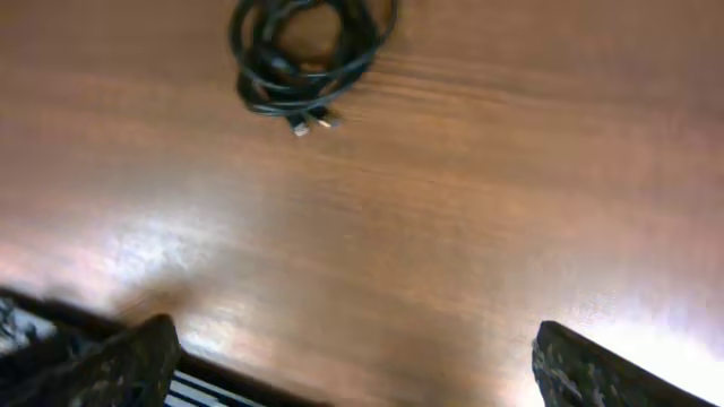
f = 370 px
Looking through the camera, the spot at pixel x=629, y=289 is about 28.0 cm away.
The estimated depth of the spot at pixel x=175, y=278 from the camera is 42.5 cm.
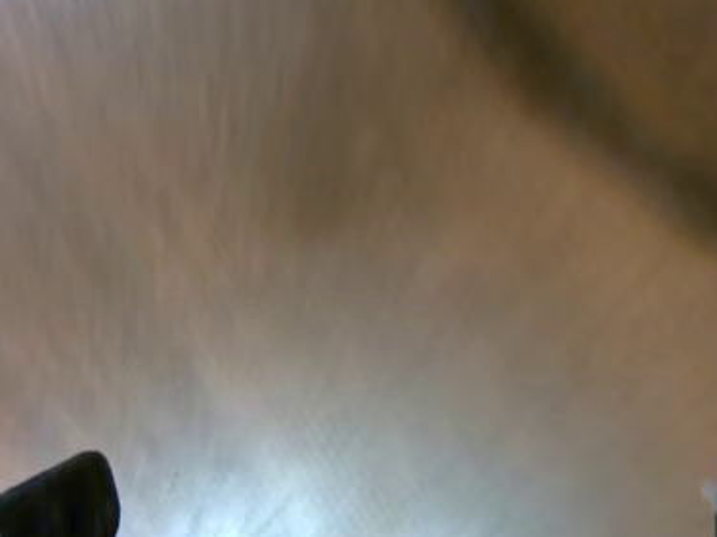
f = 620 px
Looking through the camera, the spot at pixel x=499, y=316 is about 13.9 cm away.
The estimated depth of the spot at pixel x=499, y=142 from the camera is 13.1 cm.
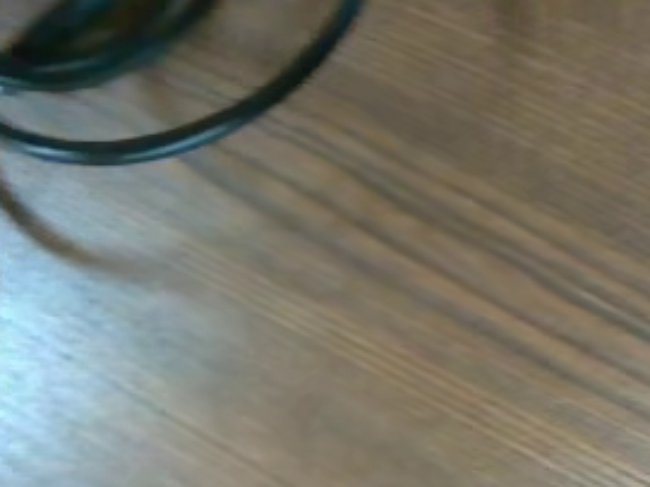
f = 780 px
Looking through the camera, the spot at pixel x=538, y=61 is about 20.3 cm away.
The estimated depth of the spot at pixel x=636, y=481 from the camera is 19.7 cm.
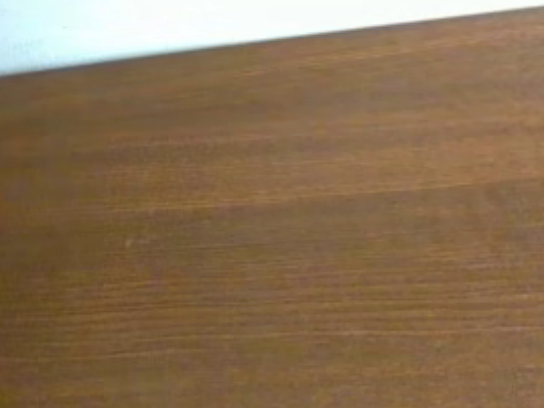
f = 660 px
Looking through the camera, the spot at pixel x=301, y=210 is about 47.4 cm away.
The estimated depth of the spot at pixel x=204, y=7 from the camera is 52.1 cm.
